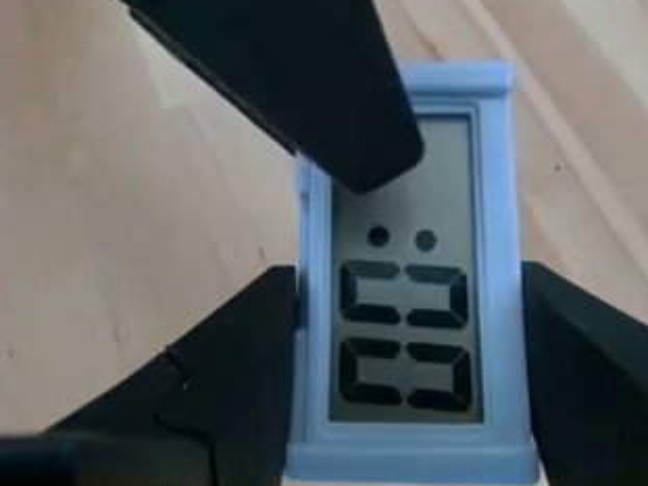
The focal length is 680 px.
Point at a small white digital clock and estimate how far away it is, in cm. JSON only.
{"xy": [413, 416], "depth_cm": 9.6}
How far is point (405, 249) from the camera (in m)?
0.101
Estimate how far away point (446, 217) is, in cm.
10.2
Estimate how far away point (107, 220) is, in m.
0.288
